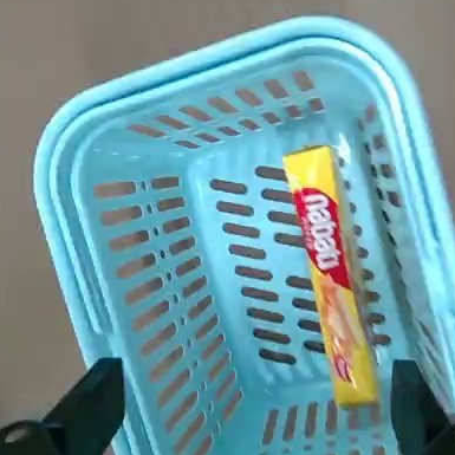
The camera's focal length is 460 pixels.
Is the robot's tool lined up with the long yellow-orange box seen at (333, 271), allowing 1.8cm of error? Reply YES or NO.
NO
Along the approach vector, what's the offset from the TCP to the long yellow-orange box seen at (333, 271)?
186mm
